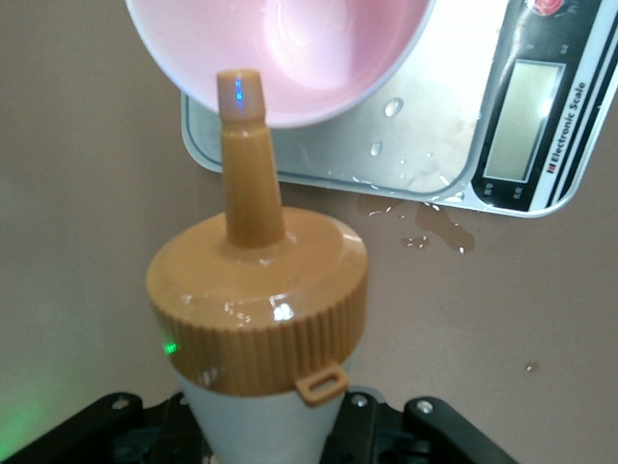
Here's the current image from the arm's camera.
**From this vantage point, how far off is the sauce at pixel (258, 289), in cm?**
7.5 centimeters

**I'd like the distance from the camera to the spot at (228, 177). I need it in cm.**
8.0 centimeters

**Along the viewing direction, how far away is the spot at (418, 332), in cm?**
24.8 centimeters

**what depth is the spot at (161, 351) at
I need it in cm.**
29.5 centimeters

